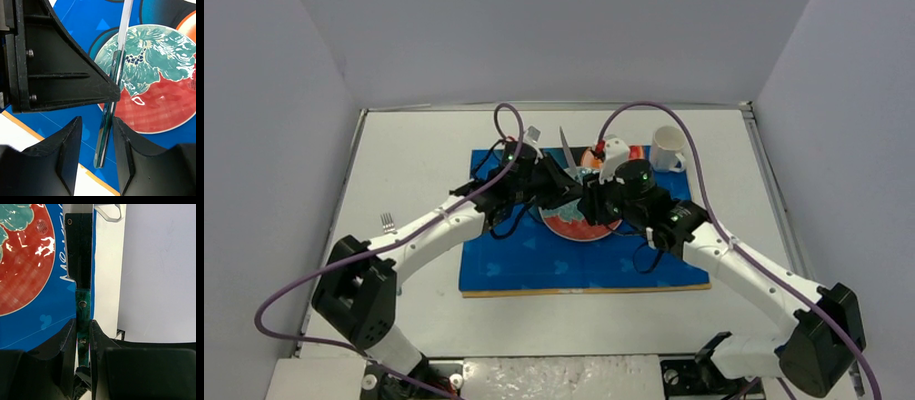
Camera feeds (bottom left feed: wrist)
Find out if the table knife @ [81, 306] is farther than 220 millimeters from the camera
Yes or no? No
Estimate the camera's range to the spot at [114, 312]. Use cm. Its depth is about 65.3 centimeters.
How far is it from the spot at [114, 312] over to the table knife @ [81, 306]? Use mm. 536 millimeters or so.
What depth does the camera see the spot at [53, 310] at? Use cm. Approximately 35.8 centimeters.
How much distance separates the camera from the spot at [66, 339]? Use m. Estimated at 0.092 meters.
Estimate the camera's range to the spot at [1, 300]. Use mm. Looks like 238 millimeters.
